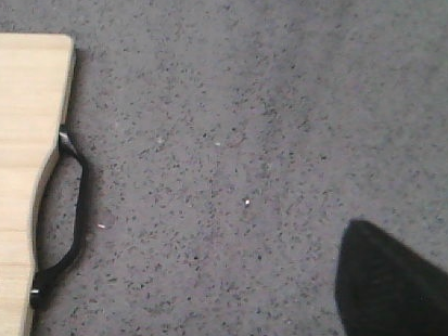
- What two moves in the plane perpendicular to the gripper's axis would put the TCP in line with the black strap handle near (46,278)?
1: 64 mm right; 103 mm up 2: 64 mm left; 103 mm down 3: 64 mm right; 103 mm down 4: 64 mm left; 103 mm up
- 2
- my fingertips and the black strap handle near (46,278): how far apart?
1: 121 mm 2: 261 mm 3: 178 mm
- 3
